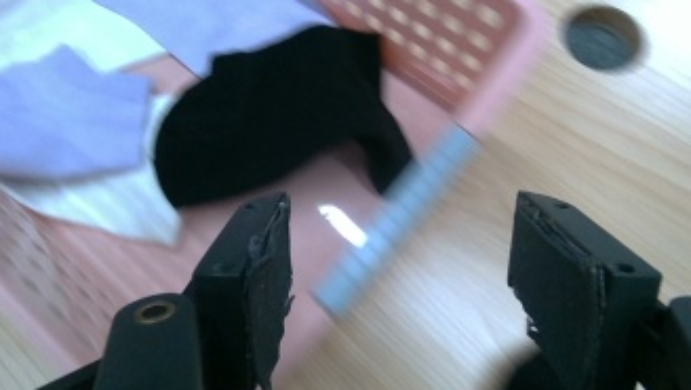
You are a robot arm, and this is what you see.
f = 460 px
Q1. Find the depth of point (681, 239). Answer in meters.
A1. about 0.229 m

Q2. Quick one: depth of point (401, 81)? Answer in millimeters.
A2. about 264 mm

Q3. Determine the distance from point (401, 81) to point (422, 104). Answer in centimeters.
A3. about 1.9 cm

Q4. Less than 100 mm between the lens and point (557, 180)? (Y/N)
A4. N

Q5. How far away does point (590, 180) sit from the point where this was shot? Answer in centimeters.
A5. about 24.2 cm

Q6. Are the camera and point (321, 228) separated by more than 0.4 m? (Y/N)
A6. N

